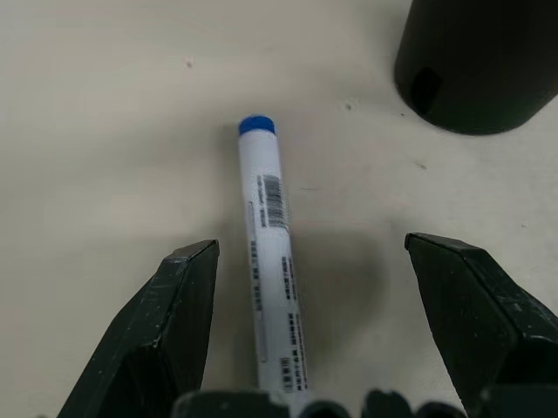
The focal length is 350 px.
Please tell me the depth of the blue cap seen at (257, 124) as seen from the camera. (Unit: mm)
Answer: The depth is 126 mm.
Tell me the distance between the camera and the surface at (422, 280). (Unit: mm)
Answer: Around 94 mm.
Give an estimate of the distance between the blue cap seen at (257, 124) and the surface at (437, 253). (Unit: mm)
Answer: Straight line: 75 mm.
Along the viewing direction, how far away is the surface at (447, 219) in mm?
Answer: About 124 mm.
Tell me if the surface at (370, 206) is nearer to the camera than 200 mm. Write 1 for yes and 0 for no.
Answer: 1
